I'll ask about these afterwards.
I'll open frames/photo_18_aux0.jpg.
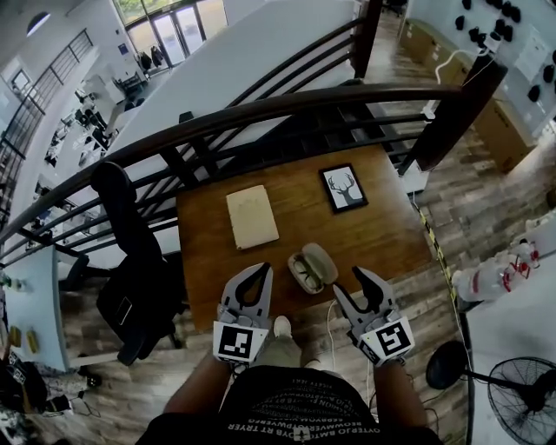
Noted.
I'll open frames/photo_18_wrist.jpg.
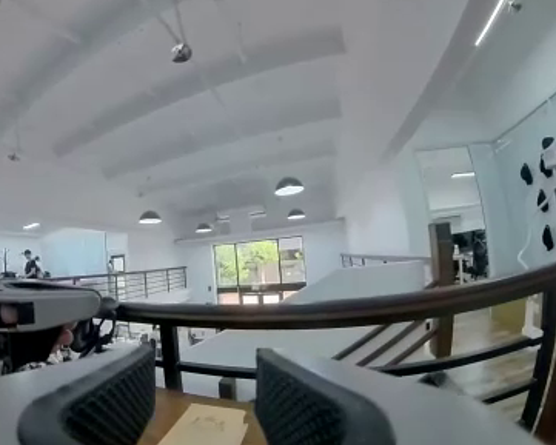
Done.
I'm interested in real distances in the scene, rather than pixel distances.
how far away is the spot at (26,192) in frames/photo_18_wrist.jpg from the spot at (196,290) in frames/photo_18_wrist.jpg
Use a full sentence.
The estimated distance from the spot at (26,192) in frames/photo_18_wrist.jpg to the spot at (196,290) in frames/photo_18_wrist.jpg is 4.99 meters.
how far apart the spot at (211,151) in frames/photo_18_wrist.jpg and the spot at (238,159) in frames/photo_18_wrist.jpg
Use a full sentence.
The distance from the spot at (211,151) in frames/photo_18_wrist.jpg to the spot at (238,159) in frames/photo_18_wrist.jpg is 0.75 meters.
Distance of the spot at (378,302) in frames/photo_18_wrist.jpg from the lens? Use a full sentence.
The spot at (378,302) in frames/photo_18_wrist.jpg has a depth from the camera of 0.66 meters.
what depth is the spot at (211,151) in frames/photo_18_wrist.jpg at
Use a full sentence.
The depth at the spot at (211,151) in frames/photo_18_wrist.jpg is 4.75 meters.
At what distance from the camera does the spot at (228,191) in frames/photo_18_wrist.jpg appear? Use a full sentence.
Along the camera's viewing axis, the spot at (228,191) in frames/photo_18_wrist.jpg is 6.08 meters out.
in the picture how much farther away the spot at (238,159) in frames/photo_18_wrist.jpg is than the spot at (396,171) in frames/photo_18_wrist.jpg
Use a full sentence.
How much farther the spot at (238,159) in frames/photo_18_wrist.jpg is than the spot at (396,171) in frames/photo_18_wrist.jpg from the camera: 2.23 meters.
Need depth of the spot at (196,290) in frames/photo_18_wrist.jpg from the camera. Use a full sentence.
The image puts the spot at (196,290) in frames/photo_18_wrist.jpg at a depth of 6.00 meters.
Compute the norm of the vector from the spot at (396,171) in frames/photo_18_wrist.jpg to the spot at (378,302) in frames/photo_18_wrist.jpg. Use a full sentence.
The spot at (396,171) in frames/photo_18_wrist.jpg and the spot at (378,302) in frames/photo_18_wrist.jpg are 2.90 meters apart.
